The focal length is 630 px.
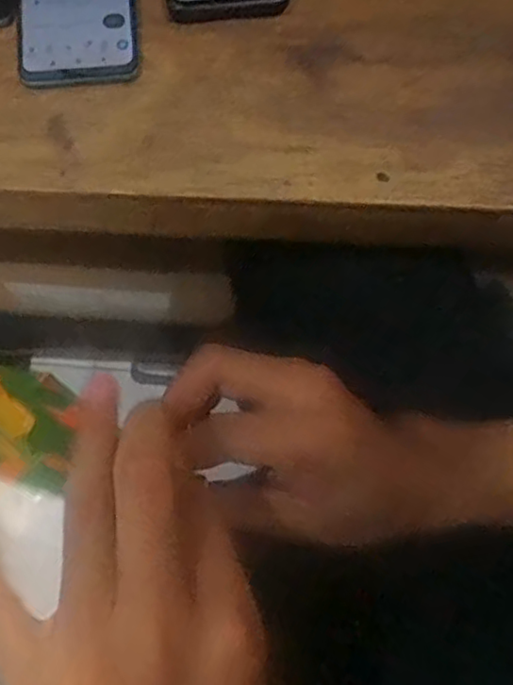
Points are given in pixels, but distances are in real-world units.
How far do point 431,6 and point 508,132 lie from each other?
0.099 metres

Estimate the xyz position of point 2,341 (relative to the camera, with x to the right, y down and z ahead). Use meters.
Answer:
(-0.390, -0.002, 0.940)

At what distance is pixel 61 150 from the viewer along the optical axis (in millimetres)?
360

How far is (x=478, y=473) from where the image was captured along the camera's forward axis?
0.340 meters

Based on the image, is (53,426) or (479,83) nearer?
(53,426)

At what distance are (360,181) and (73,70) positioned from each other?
19.0 centimetres

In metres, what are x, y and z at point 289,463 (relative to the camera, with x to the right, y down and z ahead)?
(0.013, 0.048, 0.266)

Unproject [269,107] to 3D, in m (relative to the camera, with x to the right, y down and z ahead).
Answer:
(0.008, -0.144, 0.371)

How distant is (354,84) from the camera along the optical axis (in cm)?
38.1

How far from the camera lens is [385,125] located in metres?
0.382

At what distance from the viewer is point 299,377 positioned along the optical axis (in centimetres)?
28.1

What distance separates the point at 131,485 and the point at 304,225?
0.815 ft

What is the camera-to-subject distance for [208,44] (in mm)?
371

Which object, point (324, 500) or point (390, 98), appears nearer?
point (324, 500)

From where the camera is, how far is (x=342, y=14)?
15.17 inches

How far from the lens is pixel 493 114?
1.268 ft

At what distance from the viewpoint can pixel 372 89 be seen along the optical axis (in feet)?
1.257

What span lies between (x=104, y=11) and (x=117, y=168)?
0.339 ft

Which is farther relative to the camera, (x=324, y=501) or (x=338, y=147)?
(x=338, y=147)

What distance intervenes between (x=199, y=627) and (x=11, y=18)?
0.362 metres

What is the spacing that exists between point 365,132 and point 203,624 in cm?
29.4
